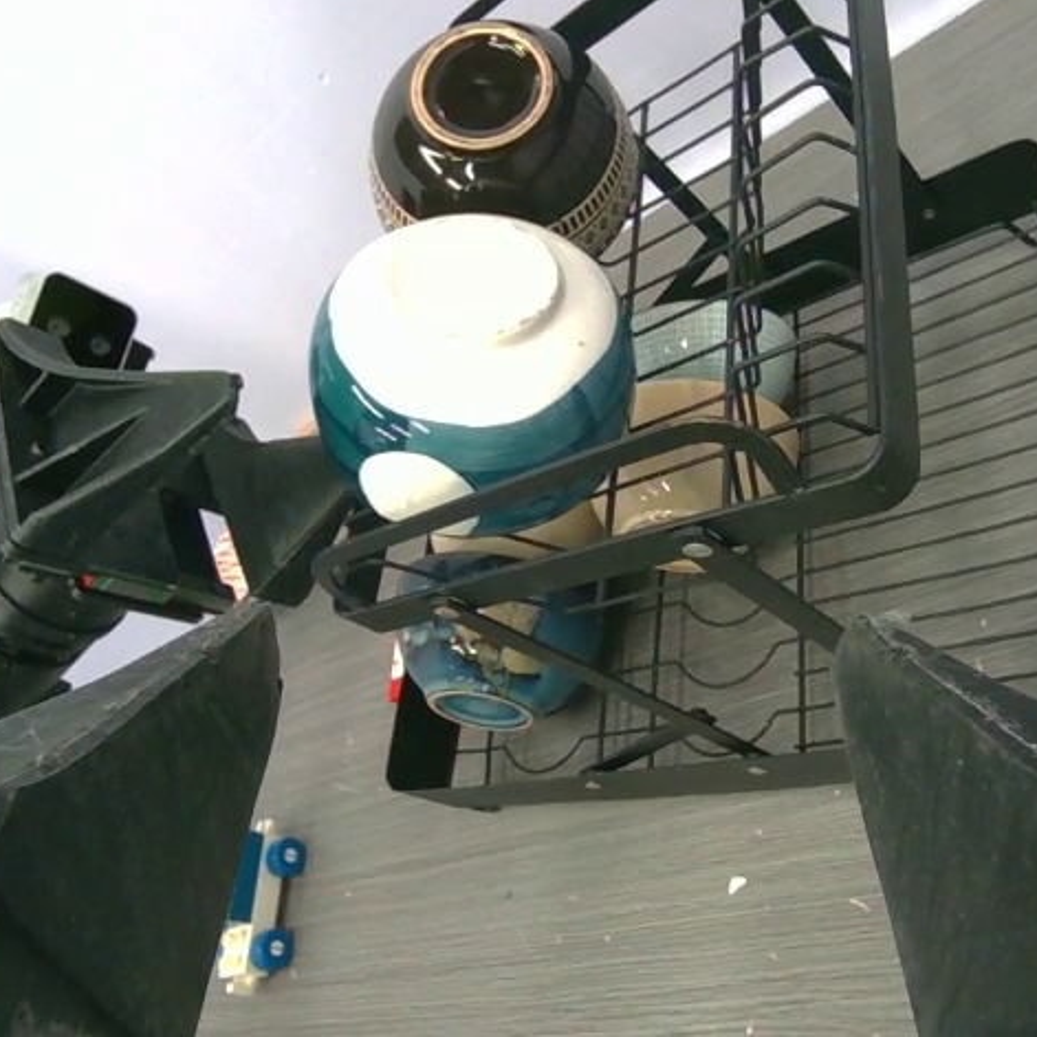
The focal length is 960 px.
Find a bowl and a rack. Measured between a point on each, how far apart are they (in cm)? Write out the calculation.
Bowl: at (472, 375), depth ≈ 28.0 cm
Rack: at (939, 518), depth ≈ 45.6 cm
Difference across the image ≈ 20.9 cm
Depth difference = 45.6 − 28.0 = 17.6 cm
Distance = √(difference across the image² + depth difference²) = √(20.9² + 17.6²) = 27.3 cm
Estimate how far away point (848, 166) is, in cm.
61.5
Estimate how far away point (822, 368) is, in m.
0.540
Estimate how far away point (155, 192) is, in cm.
78.3
